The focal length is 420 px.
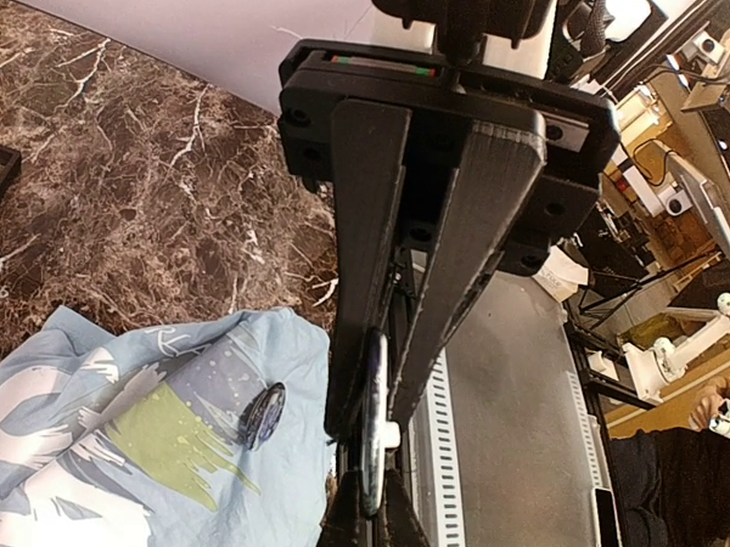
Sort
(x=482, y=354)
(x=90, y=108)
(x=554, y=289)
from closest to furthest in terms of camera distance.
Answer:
1. (x=90, y=108)
2. (x=482, y=354)
3. (x=554, y=289)

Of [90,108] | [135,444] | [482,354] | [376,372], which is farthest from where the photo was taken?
[482,354]

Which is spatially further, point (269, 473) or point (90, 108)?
point (90, 108)

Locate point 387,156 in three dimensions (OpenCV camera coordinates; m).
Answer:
(0.005, -0.027, 0.093)

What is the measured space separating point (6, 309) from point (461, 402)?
18.96 inches

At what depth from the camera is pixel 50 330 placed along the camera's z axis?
9.51 inches

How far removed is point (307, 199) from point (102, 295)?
0.292m

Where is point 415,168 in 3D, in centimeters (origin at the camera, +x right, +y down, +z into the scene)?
(1.6, -3.4, 13.2)

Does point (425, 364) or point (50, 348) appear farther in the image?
point (50, 348)

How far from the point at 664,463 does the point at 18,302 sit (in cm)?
114.8

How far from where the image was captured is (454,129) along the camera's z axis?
10.0 centimetres

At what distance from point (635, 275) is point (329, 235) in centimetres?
377.6

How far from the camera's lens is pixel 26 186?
29.2cm

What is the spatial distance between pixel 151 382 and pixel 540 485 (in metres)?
0.506

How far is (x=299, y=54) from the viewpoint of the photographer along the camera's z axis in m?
0.111

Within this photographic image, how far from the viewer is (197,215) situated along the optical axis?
1.326 feet

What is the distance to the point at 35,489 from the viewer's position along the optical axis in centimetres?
15.8

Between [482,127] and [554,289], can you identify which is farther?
[554,289]

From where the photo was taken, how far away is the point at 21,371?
18.7 cm

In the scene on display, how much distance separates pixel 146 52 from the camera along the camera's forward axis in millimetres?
511

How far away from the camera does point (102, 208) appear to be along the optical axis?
1.105 ft

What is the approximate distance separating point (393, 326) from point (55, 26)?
0.633 m

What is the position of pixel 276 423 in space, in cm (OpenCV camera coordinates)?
(-5.3, 9.2, 24.1)
